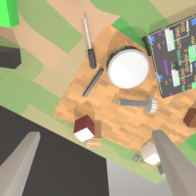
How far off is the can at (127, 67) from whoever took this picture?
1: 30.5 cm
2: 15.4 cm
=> 1: 30.5 cm
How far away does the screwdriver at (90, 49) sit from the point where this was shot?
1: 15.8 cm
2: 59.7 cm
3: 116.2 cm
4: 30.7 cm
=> 4: 30.7 cm
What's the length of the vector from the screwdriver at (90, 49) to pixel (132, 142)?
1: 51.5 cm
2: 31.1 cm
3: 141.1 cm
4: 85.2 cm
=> 2: 31.1 cm
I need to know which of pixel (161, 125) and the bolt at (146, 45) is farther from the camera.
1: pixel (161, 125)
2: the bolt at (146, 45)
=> 1: pixel (161, 125)
